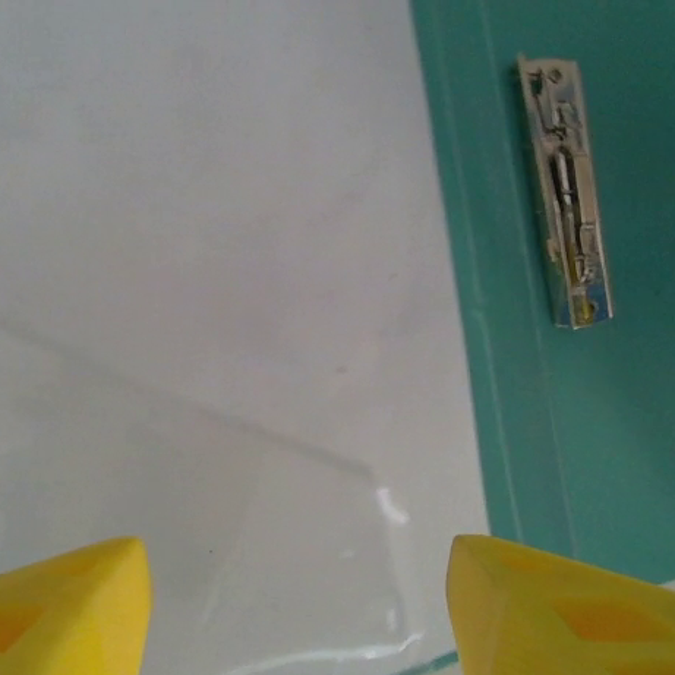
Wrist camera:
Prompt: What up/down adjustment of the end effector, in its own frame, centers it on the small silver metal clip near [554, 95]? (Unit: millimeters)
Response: Up 65 mm

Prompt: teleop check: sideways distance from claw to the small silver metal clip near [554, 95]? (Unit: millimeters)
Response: Right 95 mm

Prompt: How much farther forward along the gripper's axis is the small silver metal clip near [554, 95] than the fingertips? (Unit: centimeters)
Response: 16.1 cm

